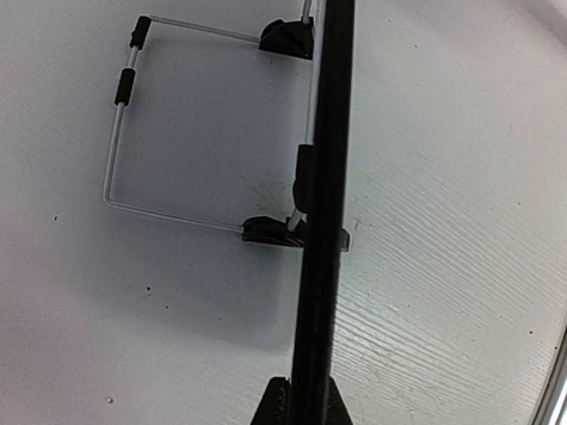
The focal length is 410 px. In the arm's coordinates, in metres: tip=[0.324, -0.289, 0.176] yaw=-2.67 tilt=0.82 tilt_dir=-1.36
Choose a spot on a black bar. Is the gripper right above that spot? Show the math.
Black bar: pixel (319, 283)
Where the gripper would land: (236, 346)
Gap right in the image ≈ -0.008 m, ignoring height (the point only appears right of the landing spot because of the viewpoint)
Gap up in the image ≈ 0.024 m
Image right, in the arm's axes = (cos(yaw), sin(yaw)) = (cos(-2.67), sin(-2.67)) = (-0.891, -0.454)
Image up, in the arm's axes = (-sin(yaw), cos(yaw)) = (0.454, -0.891)
Move = gap right × image right + gap up × image up = -0.008 × (-0.891, -0.454) + 0.024 × (0.454, -0.891) = (0.018, -0.018) m
New position = tip + move = (0.324, -0.289) + (0.018, -0.018) = (0.342, -0.307) m
Length of the move = √(0.018² + (-0.018)²) = 0.025 m
Lined up (within 0.02 m)? 0.025 ≥ 0.02, so no
